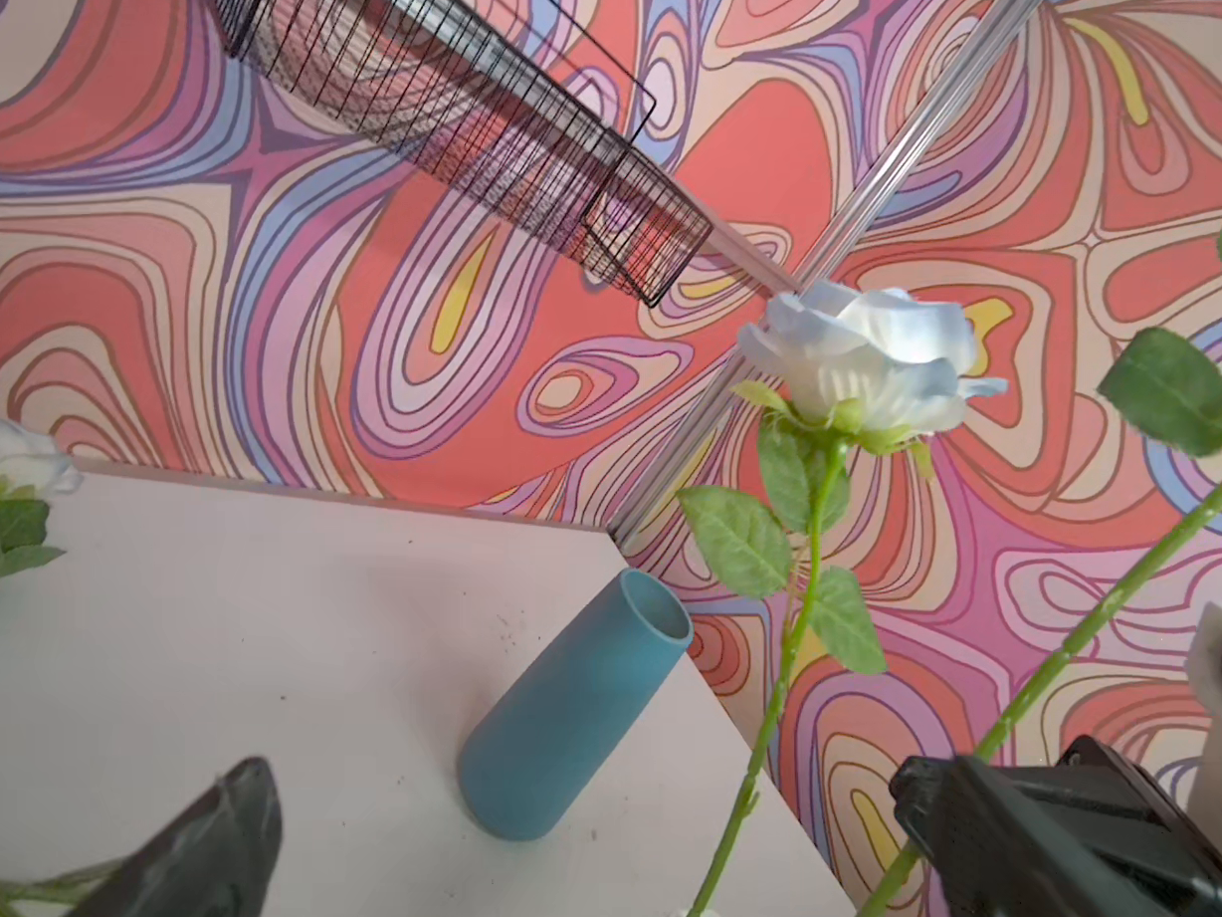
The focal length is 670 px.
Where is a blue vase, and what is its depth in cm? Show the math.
Position in the image: (549, 734)
Endpoints: (479, 822), (663, 584)
Apparent size = sqrt((663 - 479)^2 + (822 - 584)^2) = 301 px
Actual size ≈ 22.6 cm
Distance from the camera = focal length * actual size / apparent size = 670 * 22.6 / 301 = 50.3 cm
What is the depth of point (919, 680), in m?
0.773
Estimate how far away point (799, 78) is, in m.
0.775
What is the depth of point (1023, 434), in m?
0.750
